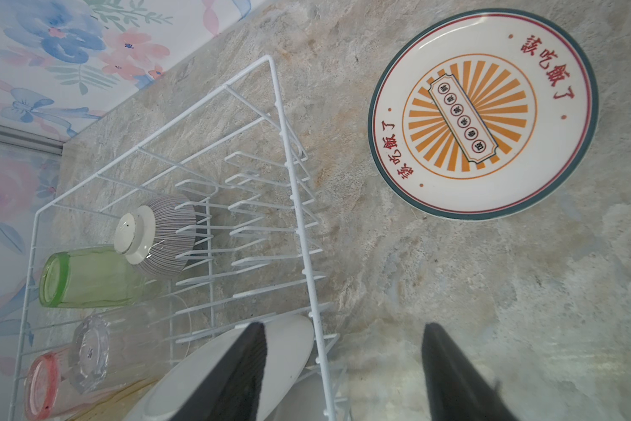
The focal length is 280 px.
Question: If you stood in front of the camera looking at it, would the green tumbler at (92, 276) be on your left?
Answer: no

Question: Which vertical rule-of-thirds line is the upturned striped bowl at (158, 231) farther from: left or right?
Answer: right

Question: For the quickest grab of the green tumbler at (92, 276), should the gripper parked at the left or right edge of the picture be used?
Answer: left

